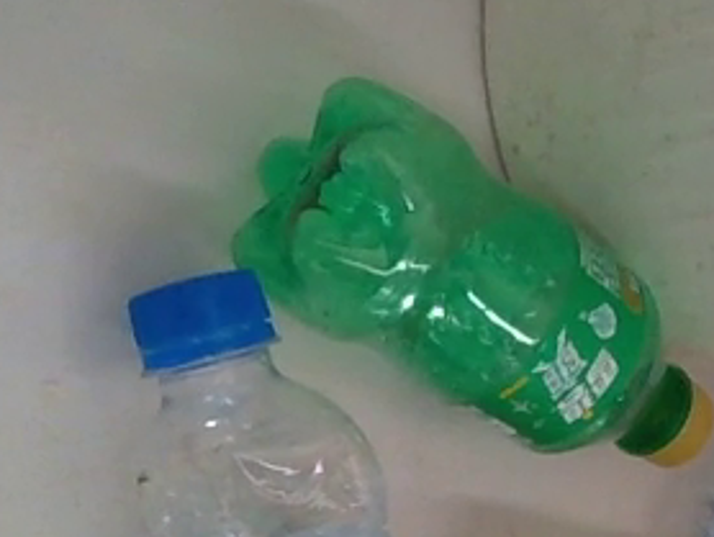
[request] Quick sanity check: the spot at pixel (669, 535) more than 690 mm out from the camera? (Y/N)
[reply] N
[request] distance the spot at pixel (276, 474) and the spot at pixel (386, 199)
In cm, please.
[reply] Straight line: 6.7 cm.
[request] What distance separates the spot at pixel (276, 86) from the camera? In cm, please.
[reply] 28.1 cm.
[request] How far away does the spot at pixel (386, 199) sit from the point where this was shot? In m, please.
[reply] Approximately 0.236 m.
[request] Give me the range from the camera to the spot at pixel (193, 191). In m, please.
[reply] Close to 0.267 m.
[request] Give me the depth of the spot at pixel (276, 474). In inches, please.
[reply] Around 8.9 in.
